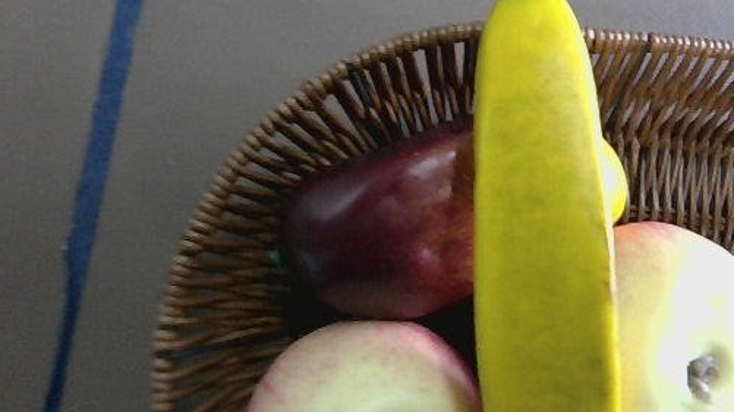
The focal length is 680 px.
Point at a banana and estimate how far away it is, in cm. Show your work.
Position in the image: (544, 247)
Opposite edges: (475, 226), (611, 220)
Apparent span = sqrt((611 - 475)^2 + (226 - 220)^2) = 136 px
True span ≈ 3.7 cm
Depth = focal length * true span / apparent span = 680 * 3.7 / 136 = 18.5 cm
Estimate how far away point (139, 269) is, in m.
0.261
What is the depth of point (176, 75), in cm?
26.7
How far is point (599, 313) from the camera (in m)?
0.174
